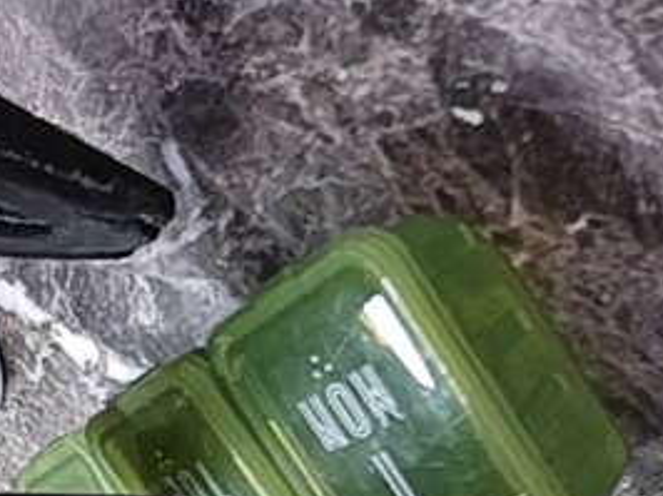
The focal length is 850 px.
how far the surface at (342, 210) from the surface at (539, 367)
No need to be exact.
Approximately 3 cm
How long would a straight line from the surface at (205, 257) to the surface at (646, 307) be? No need to be exact.
Approximately 6 cm
Compare the surface at (33, 317) with the surface at (649, 123): which one is closer to the camera?
The surface at (649, 123)
